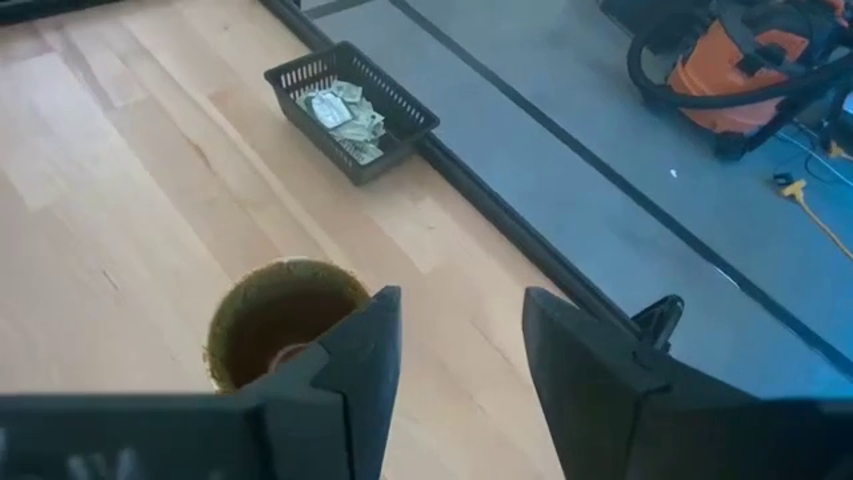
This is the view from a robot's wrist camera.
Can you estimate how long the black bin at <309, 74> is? approximately 16.0 centimetres
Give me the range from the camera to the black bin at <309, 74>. approximately 47.7 centimetres
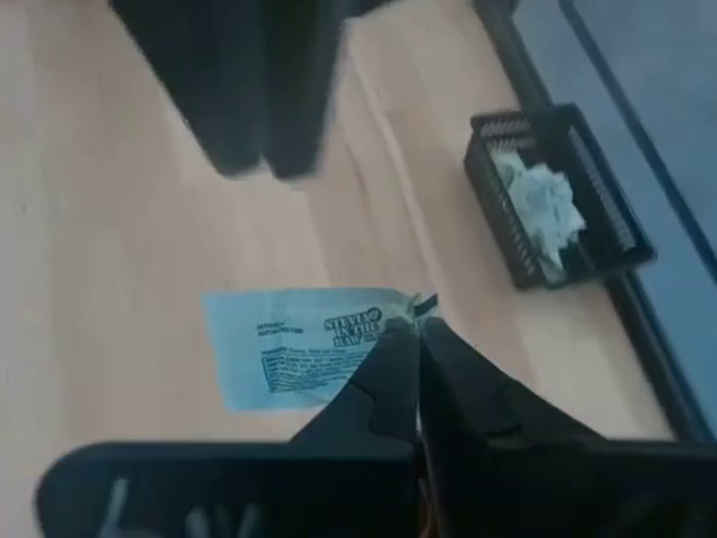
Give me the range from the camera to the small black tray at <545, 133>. approximately 43.9 centimetres
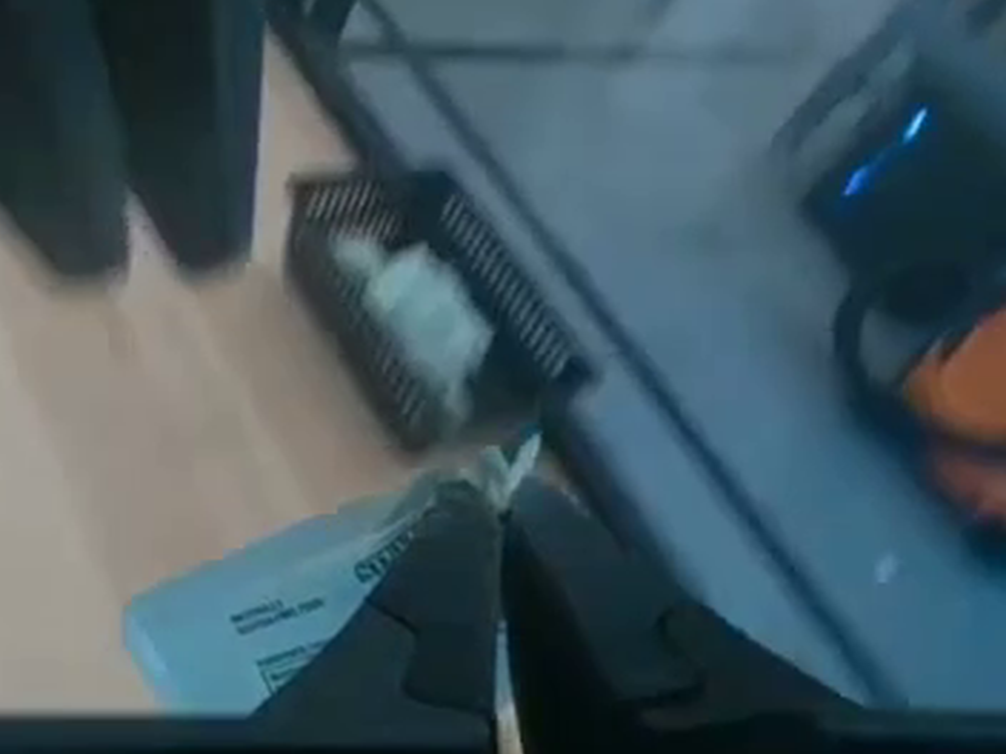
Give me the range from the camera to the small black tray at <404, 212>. approximately 52.4 centimetres
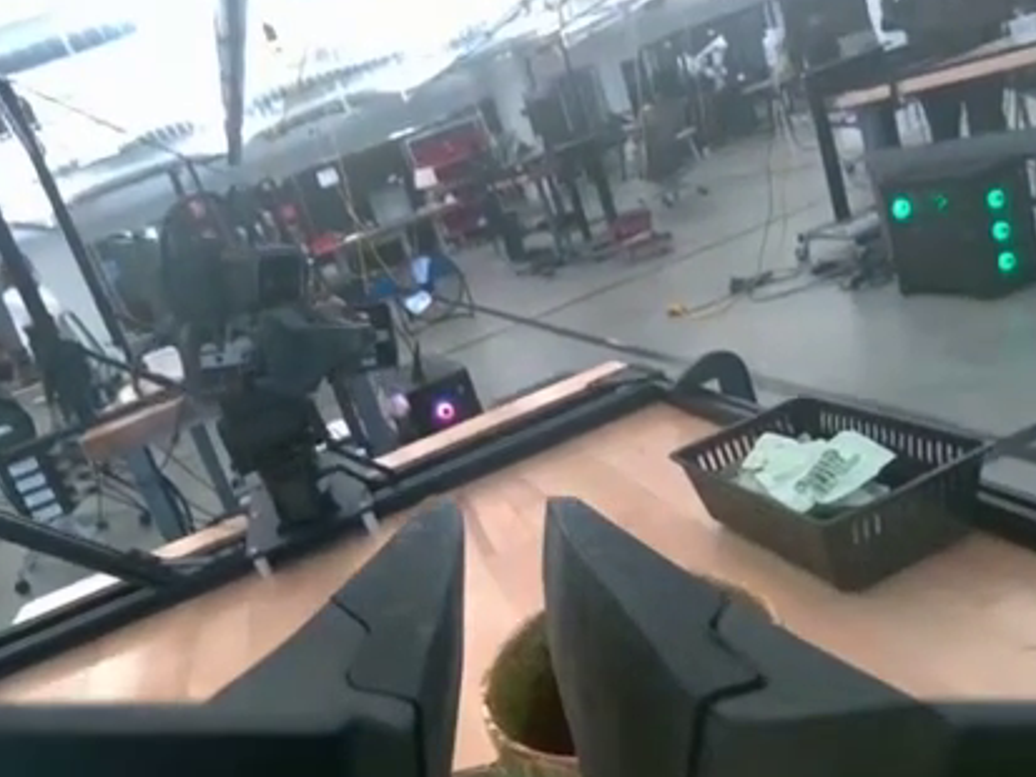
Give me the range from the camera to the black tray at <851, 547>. approximately 42.0 centimetres
